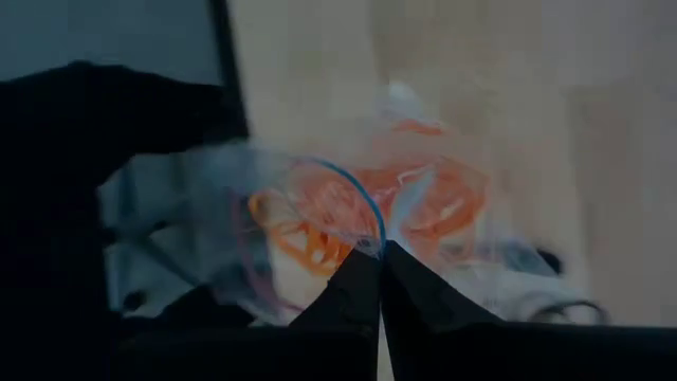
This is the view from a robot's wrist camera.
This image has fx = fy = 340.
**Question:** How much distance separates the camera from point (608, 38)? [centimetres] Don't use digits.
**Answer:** Twenty-three centimetres.

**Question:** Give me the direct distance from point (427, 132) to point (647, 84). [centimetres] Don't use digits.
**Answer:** Fourteen centimetres.

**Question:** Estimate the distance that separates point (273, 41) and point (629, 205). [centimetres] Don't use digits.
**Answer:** Thirty centimetres.

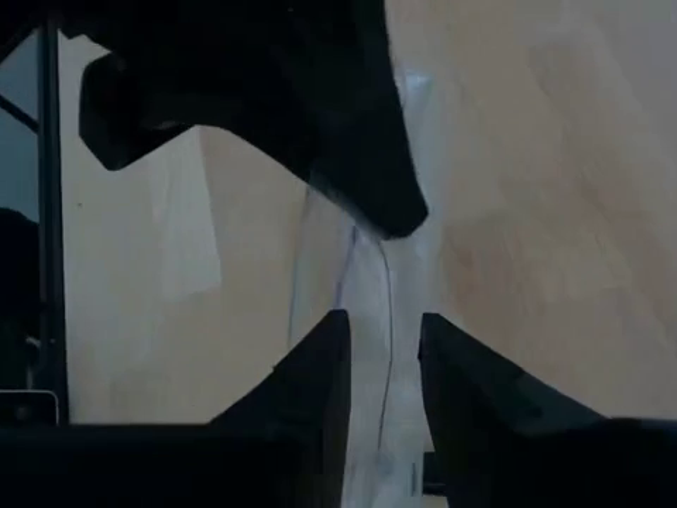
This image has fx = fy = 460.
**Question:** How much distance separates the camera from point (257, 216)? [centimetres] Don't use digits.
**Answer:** Twenty-nine centimetres.

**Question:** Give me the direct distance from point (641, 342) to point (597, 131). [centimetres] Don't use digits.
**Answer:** Eleven centimetres.

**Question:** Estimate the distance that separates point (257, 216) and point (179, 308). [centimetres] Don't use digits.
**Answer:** Eight centimetres.

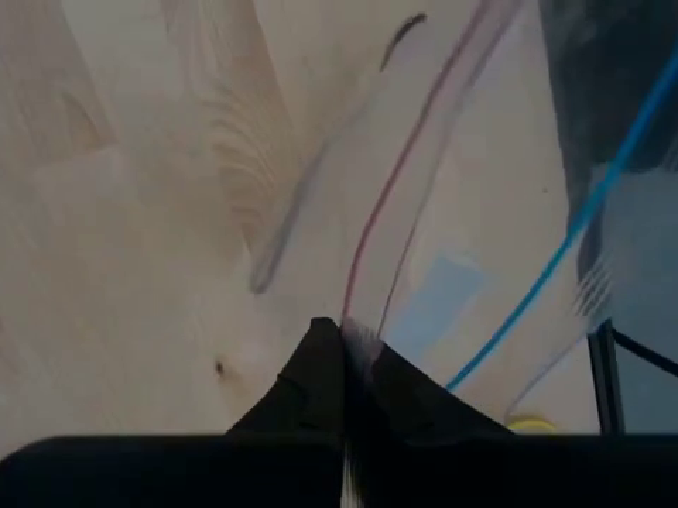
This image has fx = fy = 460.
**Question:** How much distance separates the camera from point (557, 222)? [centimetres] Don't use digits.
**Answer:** Thirty-one centimetres.

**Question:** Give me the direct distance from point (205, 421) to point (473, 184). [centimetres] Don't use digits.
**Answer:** Twenty-one centimetres.

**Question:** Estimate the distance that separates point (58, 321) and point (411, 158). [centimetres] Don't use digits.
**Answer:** Twenty-one centimetres.

